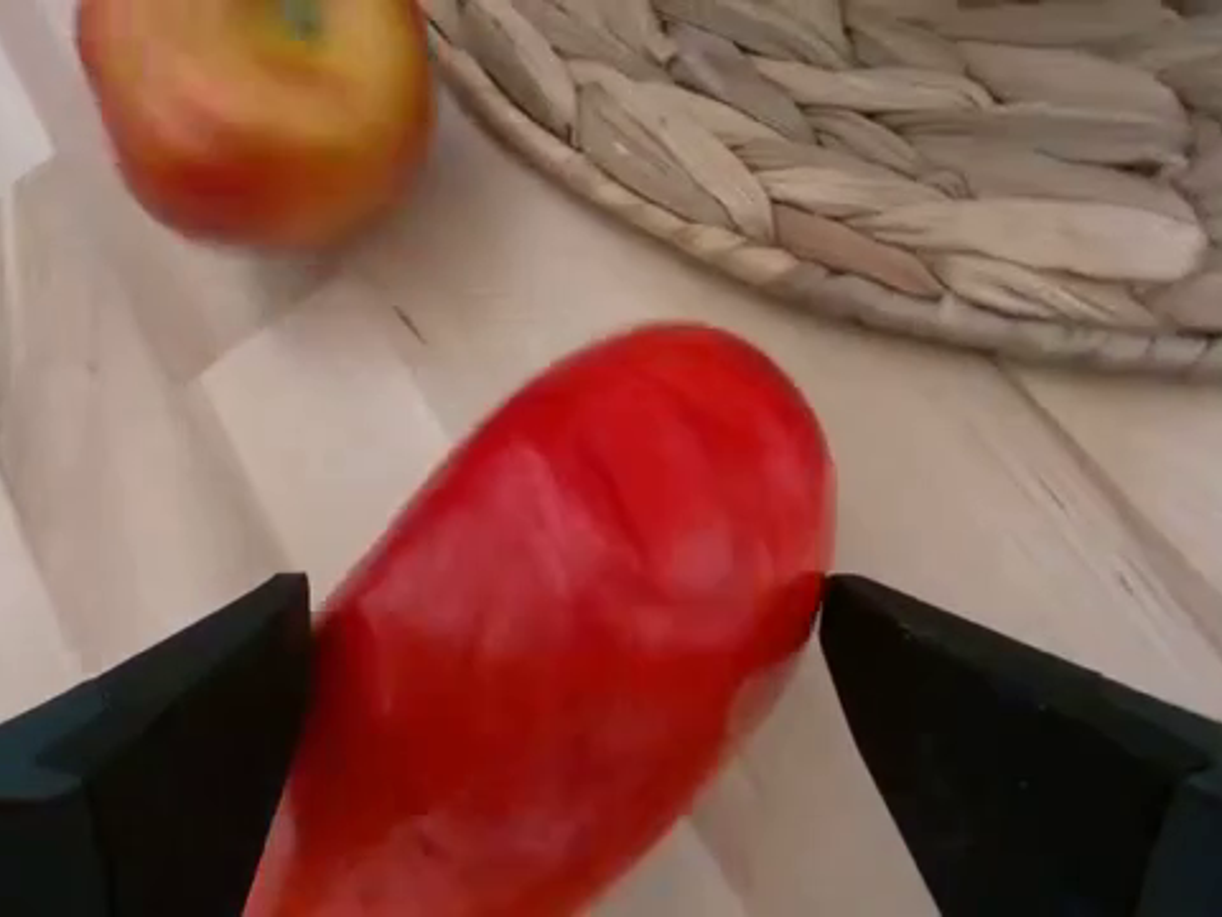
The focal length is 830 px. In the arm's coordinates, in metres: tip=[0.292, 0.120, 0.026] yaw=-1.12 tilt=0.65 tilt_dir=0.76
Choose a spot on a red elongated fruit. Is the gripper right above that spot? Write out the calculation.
Red elongated fruit: at (561, 640)
Where the gripper would land: (582, 607)
Gap right in the image ≈ 0.000 m
Gap up in the image ≈ -0.005 m
Image right, in the arm's axes = (cos(yaw), sin(yaw)) = (cos(-1.12), sin(-1.12)) = (0.436, -0.900)
Image up, in the arm's axes = (-sin(yaw), cos(yaw)) = (0.900, 0.436)
Move = gap right * image right + gap up * image up = 0.000 * (0.436, -0.900) + (-0.005) * (0.900, 0.436) = (-0.005, -0.002) m
Target = tip + move = (0.292, 0.120) + (-0.005, -0.002) = (0.287, 0.118) m
Length of the move = sqrt((-0.005)^2 + (-0.002)^2) = 0.005 m
Lined up (within 0.02 m)? 0.005 < 0.02, so yes
